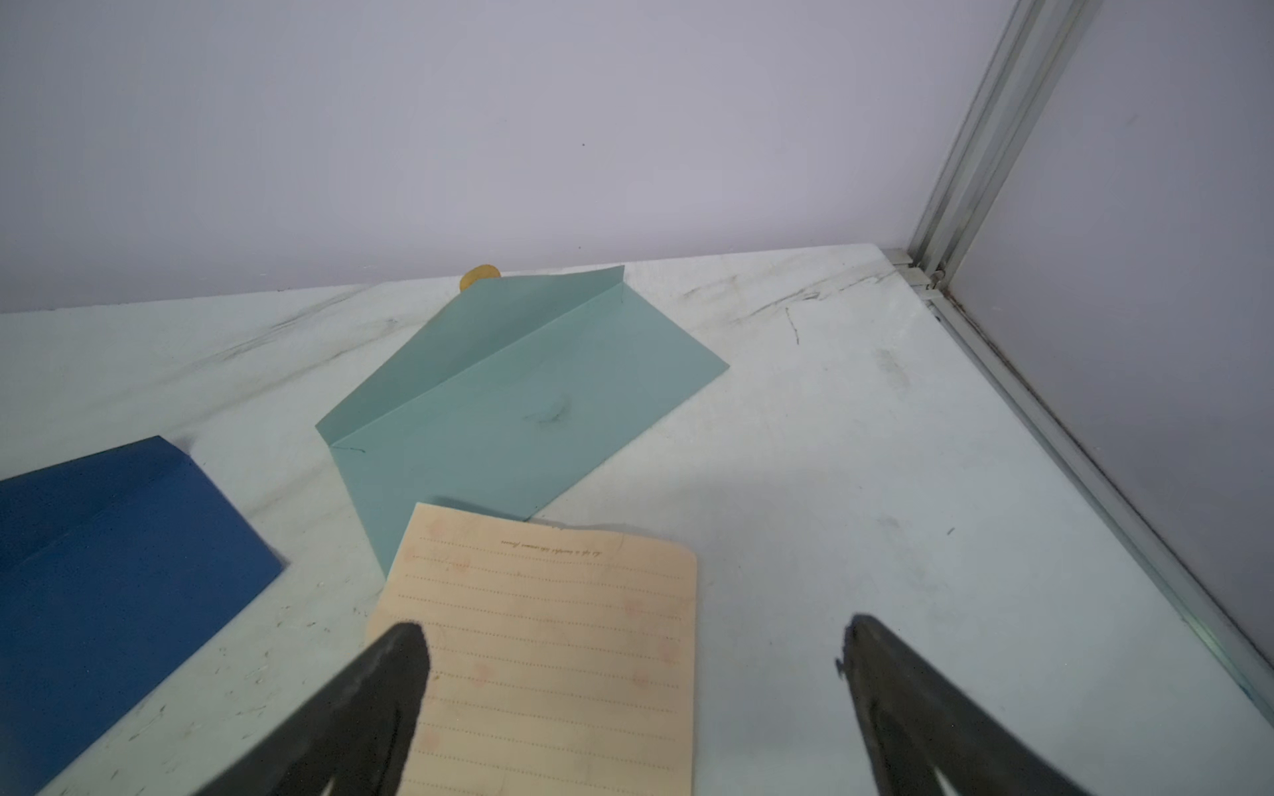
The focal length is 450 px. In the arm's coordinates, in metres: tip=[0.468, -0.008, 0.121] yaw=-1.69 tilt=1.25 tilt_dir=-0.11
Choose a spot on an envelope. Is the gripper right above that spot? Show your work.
Envelope: at (135, 559)
Spot straight below the gripper: (639, 741)
Gap right in the picture: about -0.246 m
Gap up in the picture: about 0.065 m
Picture right, in the arm's axes = (cos(yaw), sin(yaw)) = (cos(-1.69), sin(-1.69)) = (-0.119, -0.993)
Picture up, in the arm's axes = (-sin(yaw), cos(yaw)) = (0.993, -0.119)
Move = gap right * picture right + gap up * picture up = -0.246 * (-0.119, -0.993) + 0.065 * (0.993, -0.119) = (0.094, 0.237) m
New position = tip + move = (0.468, -0.008) + (0.094, 0.237) = (0.562, 0.229) m
Length of the move = sqrt(0.094^2 + 0.237^2) = 0.255 m
Lined up (within 0.02 m)? 0.255 >= 0.02, so no
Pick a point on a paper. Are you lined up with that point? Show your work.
Paper: at (546, 366)
Spot straight below the gripper: (639, 741)
Gap right in the picture: about -0.061 m
Gap up in the picture: about 0.188 m
Picture right, in the arm's axes = (cos(yaw), sin(yaw)) = (cos(-1.69), sin(-1.69)) = (-0.119, -0.993)
Picture up, in the arm's axes = (-sin(yaw), cos(yaw)) = (0.993, -0.119)
Move = gap right * picture right + gap up * picture up = -0.061 * (-0.119, -0.993) + 0.188 * (0.993, -0.119) = (0.194, 0.038) m
New position = tip + move = (0.468, -0.008) + (0.194, 0.038) = (0.662, 0.030) m
Length of the move = sqrt(0.194^2 + 0.038^2) = 0.198 m
Lined up (within 0.02 m)? 0.198 >= 0.02, so no
